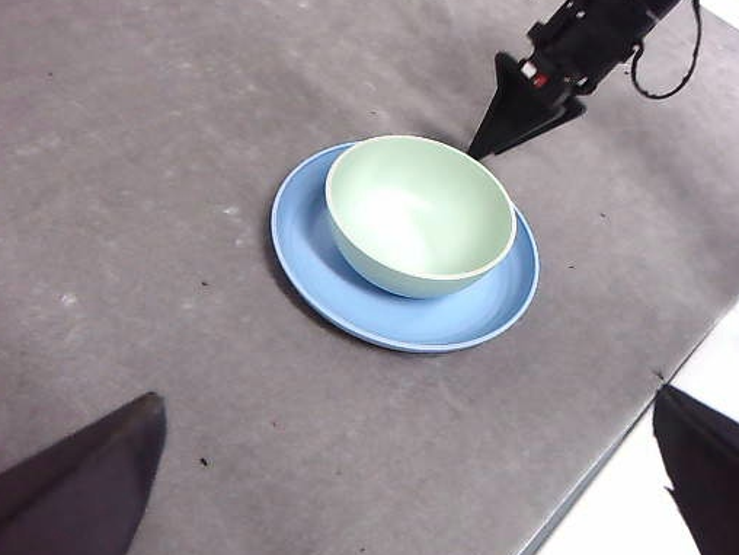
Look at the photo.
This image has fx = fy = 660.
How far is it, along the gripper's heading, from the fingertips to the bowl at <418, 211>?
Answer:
Around 39.4 cm forward.
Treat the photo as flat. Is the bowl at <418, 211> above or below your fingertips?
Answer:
The bowl at <418, 211> appears above the fingertips in the photo.
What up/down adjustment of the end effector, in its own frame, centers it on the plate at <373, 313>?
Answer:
It's 13.0 cm down.
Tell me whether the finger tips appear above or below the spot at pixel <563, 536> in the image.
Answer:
In the image, the finger tips are above the spot at pixel <563, 536>.
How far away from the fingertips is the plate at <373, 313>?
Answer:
Looks like 33.2 cm.
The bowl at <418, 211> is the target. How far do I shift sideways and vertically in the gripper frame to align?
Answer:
Go 0.3 cm right and 8.5 cm down.
